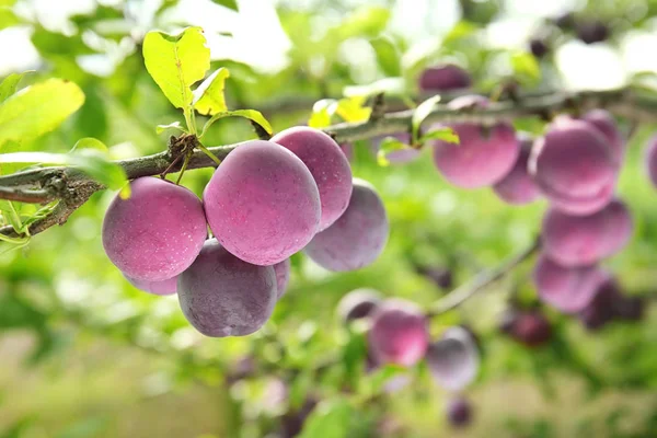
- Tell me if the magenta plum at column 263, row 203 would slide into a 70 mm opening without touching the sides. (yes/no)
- Yes
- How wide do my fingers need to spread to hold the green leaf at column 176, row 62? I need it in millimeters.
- 24 mm wide.
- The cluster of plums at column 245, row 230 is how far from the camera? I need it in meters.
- Around 0.31 m.
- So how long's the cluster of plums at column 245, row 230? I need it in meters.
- I'd put the cluster of plums at column 245, row 230 at 0.10 m.
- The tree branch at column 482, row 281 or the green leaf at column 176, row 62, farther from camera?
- I think the tree branch.
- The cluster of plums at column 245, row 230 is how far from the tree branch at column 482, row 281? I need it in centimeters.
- 34 cm or so.
